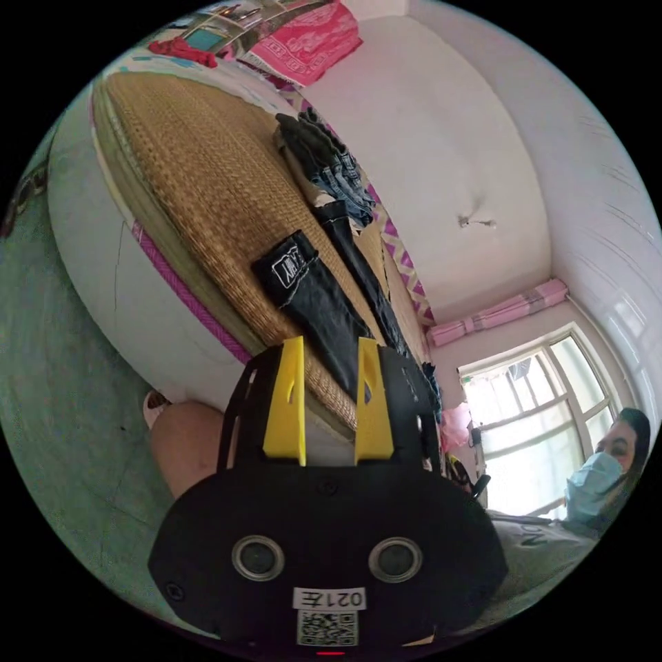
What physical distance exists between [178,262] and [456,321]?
9.076 feet

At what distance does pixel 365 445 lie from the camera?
63 millimetres

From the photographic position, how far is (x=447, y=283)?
2.13 meters

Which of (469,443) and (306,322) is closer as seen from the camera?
(306,322)

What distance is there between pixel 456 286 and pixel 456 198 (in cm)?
107.9

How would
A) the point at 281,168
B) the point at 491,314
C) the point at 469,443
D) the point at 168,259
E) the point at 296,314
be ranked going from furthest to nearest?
the point at 491,314 > the point at 469,443 > the point at 281,168 > the point at 296,314 > the point at 168,259

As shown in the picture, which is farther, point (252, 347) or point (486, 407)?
point (486, 407)

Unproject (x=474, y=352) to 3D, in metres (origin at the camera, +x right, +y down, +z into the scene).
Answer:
(1.715, 0.194, 1.973)

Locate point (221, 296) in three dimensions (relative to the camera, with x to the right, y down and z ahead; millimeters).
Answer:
(-93, -33, 145)

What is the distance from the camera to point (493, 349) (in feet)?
6.03

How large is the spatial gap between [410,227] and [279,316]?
2228 mm

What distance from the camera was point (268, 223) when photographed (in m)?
0.22

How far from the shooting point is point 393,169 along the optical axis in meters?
1.48

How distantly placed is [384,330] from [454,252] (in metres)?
2.10

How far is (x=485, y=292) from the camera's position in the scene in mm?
2046

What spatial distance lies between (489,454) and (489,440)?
0.14 meters

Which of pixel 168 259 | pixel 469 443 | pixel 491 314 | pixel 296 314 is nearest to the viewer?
pixel 168 259

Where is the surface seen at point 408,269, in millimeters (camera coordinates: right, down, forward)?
(904, -805, 2138)

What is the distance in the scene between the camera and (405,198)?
1.66 meters

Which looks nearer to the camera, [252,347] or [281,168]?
[252,347]

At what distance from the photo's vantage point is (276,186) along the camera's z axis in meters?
0.27

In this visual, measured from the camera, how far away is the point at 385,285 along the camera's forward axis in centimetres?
80.5

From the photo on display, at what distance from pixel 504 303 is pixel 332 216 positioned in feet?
8.65
